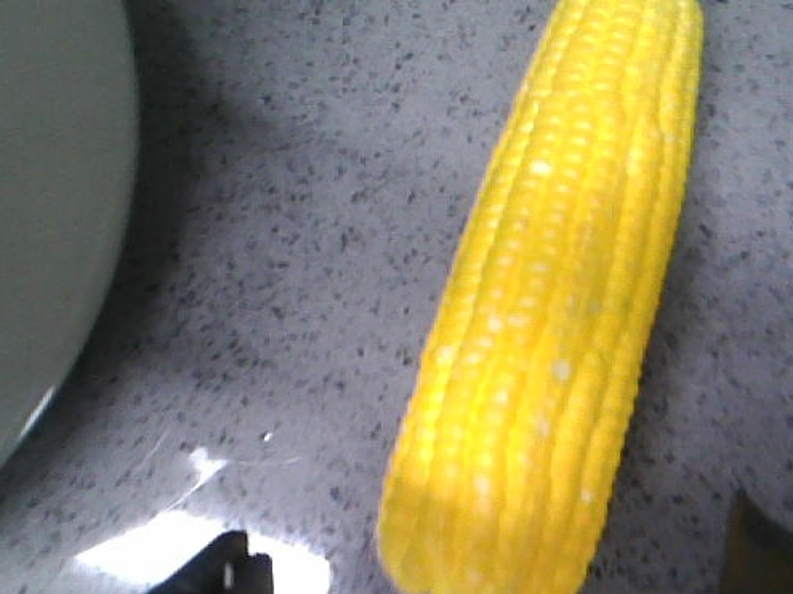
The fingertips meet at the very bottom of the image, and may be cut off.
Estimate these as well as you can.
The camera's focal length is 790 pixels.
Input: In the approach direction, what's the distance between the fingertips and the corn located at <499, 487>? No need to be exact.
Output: 5 centimetres.
